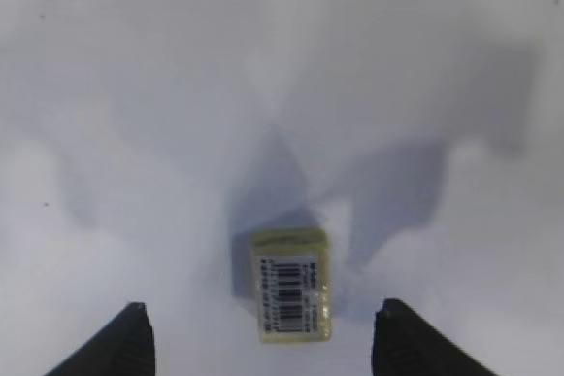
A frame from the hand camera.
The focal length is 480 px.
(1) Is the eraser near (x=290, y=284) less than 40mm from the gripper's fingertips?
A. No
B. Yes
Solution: B.
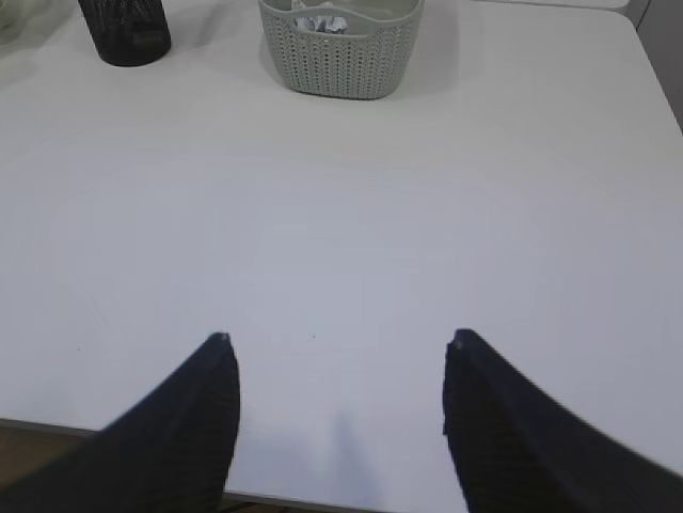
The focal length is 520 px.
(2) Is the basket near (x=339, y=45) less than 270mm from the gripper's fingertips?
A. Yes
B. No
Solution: B.
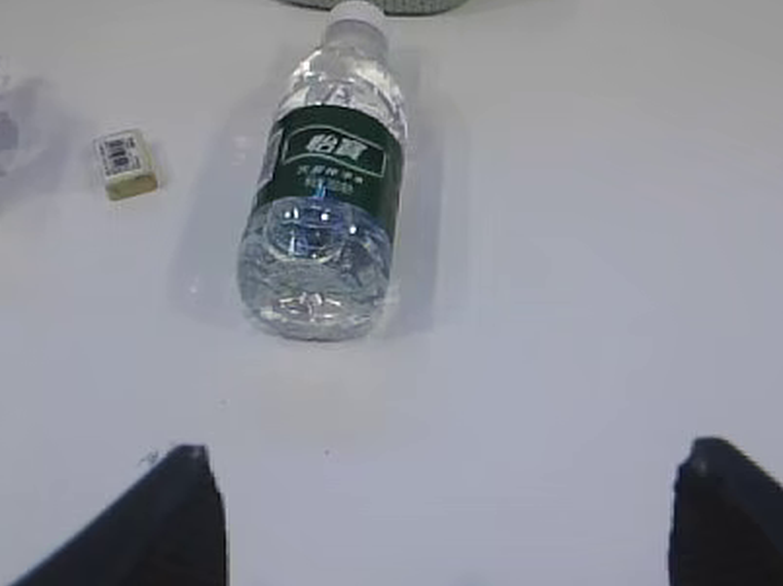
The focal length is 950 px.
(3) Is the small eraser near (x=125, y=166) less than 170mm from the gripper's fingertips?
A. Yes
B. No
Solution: B.
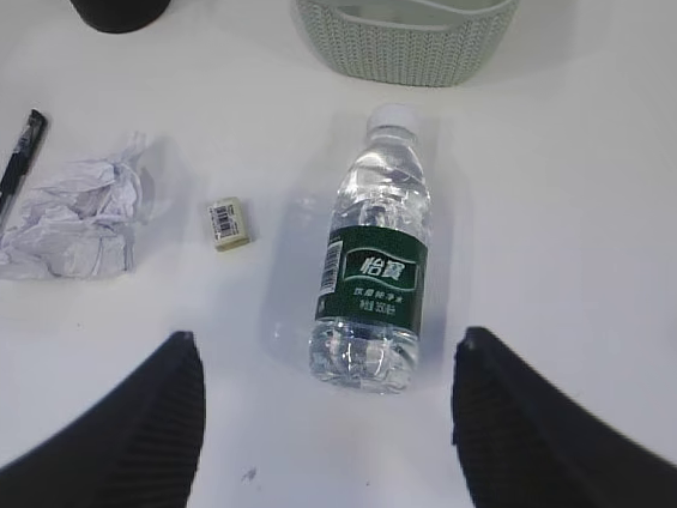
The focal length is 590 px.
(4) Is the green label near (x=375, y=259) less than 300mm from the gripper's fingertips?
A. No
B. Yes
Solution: B.
